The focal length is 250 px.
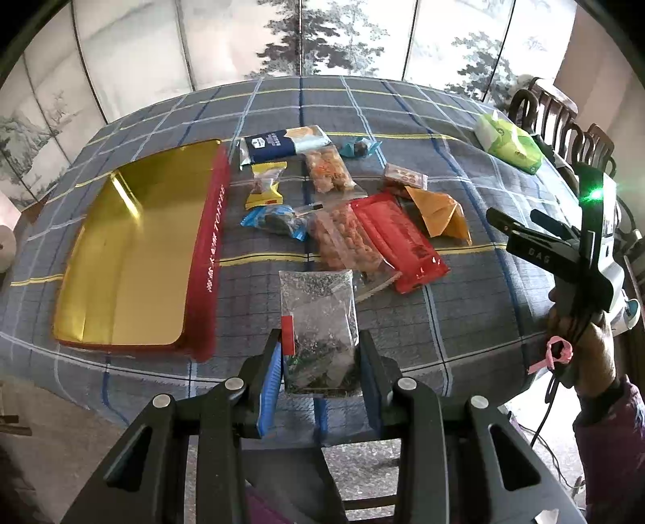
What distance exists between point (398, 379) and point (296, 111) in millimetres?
442

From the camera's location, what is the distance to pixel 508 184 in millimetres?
302

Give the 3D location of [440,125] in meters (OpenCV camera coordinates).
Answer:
(0.232, -0.287, 0.380)

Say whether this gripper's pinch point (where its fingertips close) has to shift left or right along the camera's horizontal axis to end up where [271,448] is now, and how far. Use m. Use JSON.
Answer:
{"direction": "left", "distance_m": 0.037}

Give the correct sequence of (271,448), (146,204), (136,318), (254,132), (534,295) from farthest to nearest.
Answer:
1. (254,132)
2. (146,204)
3. (534,295)
4. (136,318)
5. (271,448)

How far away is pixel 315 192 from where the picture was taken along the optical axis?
0.865 feet

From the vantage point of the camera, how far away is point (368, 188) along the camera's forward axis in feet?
0.894

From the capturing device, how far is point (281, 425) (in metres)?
0.155

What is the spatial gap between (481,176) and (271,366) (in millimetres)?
385

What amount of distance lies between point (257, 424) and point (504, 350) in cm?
22.8

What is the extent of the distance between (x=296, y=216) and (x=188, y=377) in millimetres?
175

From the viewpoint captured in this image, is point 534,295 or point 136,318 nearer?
point 136,318

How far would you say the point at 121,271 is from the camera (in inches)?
8.32

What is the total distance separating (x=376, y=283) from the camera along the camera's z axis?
198 mm

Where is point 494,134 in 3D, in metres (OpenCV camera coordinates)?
(0.313, -0.253, 0.316)

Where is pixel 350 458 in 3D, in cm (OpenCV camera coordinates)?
(8.7, 55.7, 59.1)

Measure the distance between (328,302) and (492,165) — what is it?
39.4 centimetres

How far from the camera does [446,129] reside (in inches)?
14.81

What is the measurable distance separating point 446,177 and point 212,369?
0.350 meters

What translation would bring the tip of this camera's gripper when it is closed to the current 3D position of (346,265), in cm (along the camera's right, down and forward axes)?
(2.1, -4.1, 7.1)

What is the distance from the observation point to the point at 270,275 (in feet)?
0.697

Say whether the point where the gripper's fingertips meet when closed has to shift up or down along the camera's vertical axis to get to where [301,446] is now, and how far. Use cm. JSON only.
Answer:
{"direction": "down", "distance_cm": 9.5}

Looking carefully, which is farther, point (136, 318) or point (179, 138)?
point (179, 138)

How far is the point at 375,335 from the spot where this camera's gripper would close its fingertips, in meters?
0.074

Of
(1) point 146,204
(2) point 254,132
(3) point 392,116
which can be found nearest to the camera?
(1) point 146,204

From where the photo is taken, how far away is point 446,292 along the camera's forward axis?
21.0cm

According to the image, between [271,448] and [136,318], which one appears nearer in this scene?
[271,448]
